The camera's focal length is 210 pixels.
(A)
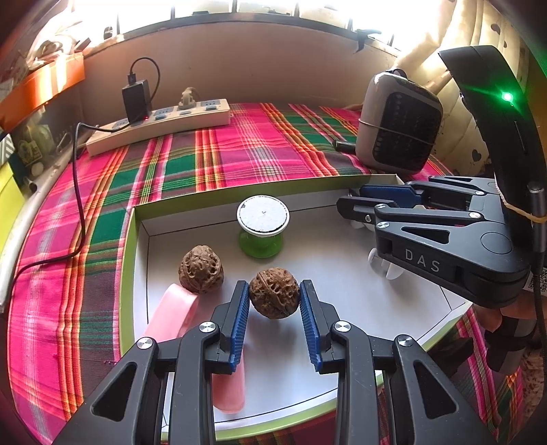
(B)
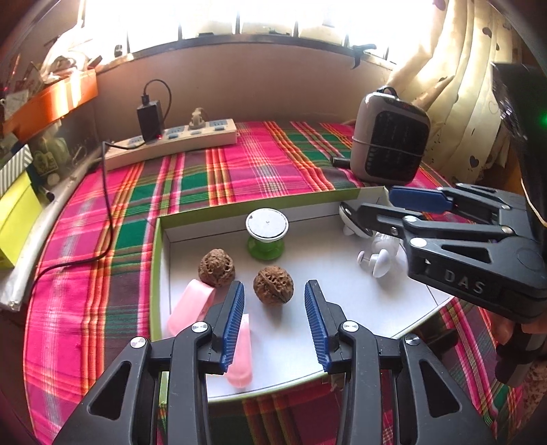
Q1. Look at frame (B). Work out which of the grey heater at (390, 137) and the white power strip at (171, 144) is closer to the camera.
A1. grey heater

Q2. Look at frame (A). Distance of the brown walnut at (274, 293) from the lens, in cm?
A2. 10.7

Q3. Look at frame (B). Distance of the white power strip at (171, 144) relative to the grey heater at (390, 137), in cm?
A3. 33.5

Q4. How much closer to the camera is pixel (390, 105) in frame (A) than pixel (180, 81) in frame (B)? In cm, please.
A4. 18.8

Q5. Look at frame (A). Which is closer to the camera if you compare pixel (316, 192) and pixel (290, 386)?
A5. pixel (290, 386)

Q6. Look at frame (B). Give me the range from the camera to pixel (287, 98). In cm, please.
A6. 45.0

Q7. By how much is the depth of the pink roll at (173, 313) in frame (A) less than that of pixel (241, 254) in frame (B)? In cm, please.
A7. 8.7

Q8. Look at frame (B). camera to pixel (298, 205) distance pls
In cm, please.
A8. 20.0

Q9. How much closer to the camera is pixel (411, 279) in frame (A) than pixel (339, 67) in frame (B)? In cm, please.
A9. 24.7

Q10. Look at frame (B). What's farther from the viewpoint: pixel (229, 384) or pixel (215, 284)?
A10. pixel (215, 284)

